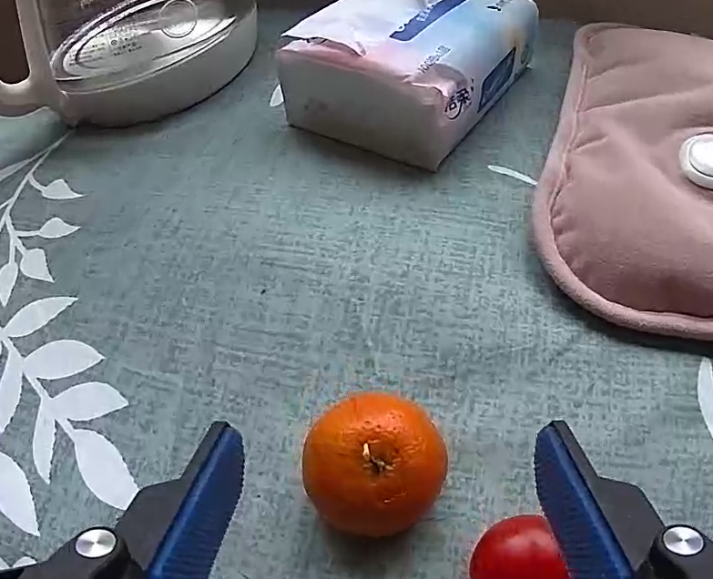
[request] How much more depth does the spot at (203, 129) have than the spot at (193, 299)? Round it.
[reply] 9 centimetres
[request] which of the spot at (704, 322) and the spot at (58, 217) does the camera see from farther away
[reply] the spot at (58, 217)
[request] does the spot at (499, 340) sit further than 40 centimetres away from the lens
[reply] no
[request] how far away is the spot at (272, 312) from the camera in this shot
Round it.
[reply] 20 centimetres
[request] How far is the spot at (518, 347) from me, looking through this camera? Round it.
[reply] 18 centimetres
